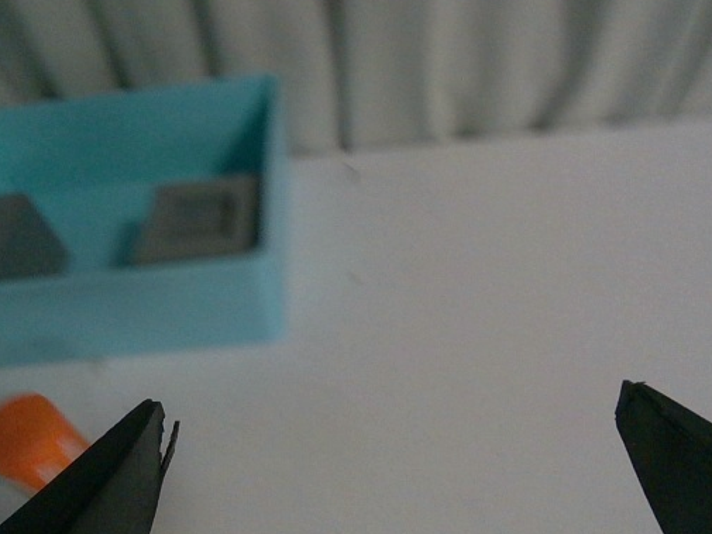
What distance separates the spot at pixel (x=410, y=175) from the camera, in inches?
21.6 inches
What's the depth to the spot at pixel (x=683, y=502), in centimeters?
8.7 centimeters
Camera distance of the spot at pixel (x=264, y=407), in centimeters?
39.3 centimeters
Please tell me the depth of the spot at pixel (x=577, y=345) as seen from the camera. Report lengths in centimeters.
41.0 centimeters
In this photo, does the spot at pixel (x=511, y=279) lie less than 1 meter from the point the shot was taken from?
yes
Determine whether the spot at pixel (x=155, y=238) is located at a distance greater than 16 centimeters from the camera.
yes
